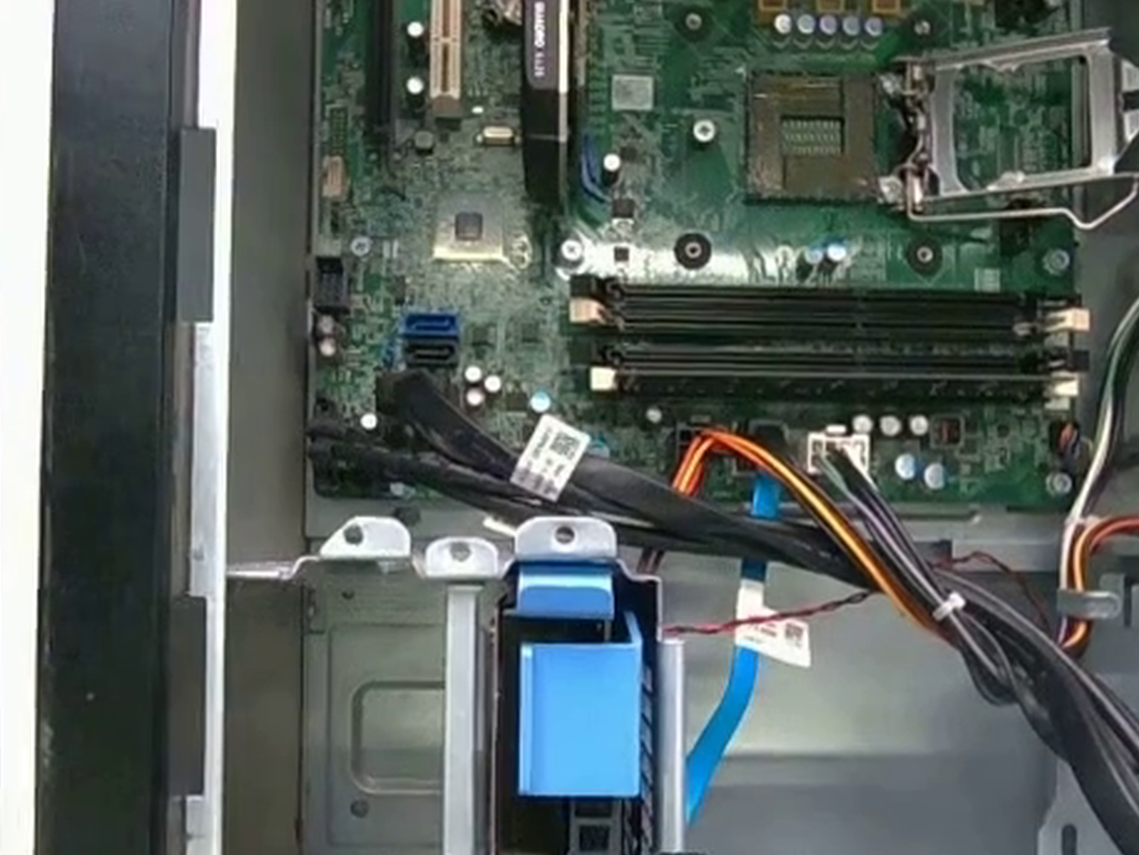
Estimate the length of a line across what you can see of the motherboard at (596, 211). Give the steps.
Physical size: about 21.9 cm
Edges: (314, 211), (1018, 211)
Size in the image = 1018 - 314 = 704 px
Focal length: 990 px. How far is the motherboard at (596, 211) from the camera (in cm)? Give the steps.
Depth = focal length * physical size / size in the image = 990 * 21.9 / 704 = 30.8 cm
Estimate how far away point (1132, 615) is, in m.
0.277
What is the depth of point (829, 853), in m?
0.326
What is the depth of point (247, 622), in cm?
25.7
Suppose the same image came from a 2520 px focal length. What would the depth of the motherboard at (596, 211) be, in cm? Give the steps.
Depth = focal length * physical size / size in the image = 2520 * 21.9 / 704 = 78.4 cm
